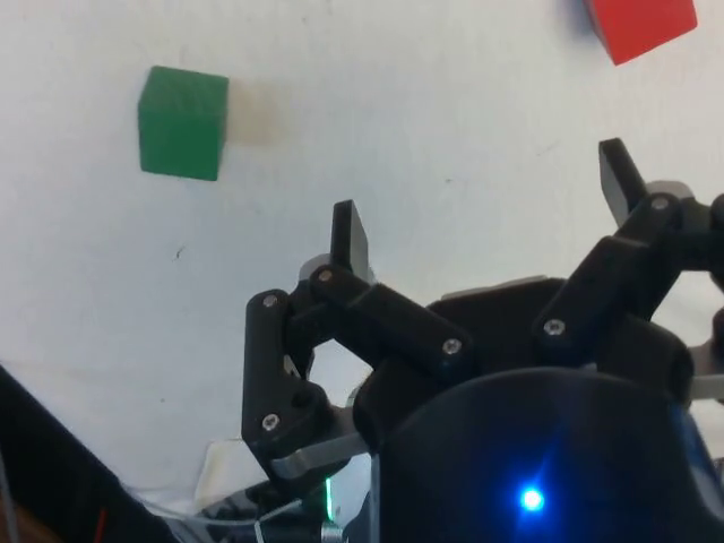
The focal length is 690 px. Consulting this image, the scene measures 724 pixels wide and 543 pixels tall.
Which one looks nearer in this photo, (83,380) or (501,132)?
(501,132)

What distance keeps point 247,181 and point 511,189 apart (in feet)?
0.662

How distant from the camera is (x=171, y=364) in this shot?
2.199 ft

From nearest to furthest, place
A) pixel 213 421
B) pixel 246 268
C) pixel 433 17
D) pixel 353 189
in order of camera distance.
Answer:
pixel 433 17 < pixel 353 189 < pixel 246 268 < pixel 213 421

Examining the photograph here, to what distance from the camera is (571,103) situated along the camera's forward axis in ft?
1.568

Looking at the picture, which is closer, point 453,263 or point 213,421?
point 453,263

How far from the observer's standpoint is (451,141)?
497 mm

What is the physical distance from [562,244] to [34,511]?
33.13 inches

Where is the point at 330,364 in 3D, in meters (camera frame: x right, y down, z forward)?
(-0.033, 0.081, 0.685)

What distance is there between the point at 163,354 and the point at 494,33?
0.418 metres

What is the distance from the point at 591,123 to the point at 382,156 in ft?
0.488

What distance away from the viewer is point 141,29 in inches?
17.00

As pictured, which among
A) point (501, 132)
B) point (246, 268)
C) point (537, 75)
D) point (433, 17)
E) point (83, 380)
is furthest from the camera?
point (83, 380)

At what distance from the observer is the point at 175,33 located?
0.434m

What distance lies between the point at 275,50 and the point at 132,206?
0.174m

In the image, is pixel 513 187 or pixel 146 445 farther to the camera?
pixel 146 445

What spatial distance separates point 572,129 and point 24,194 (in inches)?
15.96

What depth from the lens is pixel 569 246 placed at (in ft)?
1.883

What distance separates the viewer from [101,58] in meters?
0.444

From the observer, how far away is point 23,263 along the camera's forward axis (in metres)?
0.568

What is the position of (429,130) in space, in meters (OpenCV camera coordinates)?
(0.046, -0.109, 0.489)

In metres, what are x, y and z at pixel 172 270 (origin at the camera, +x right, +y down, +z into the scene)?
(-0.161, -0.011, 0.580)

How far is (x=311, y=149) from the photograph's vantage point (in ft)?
1.633
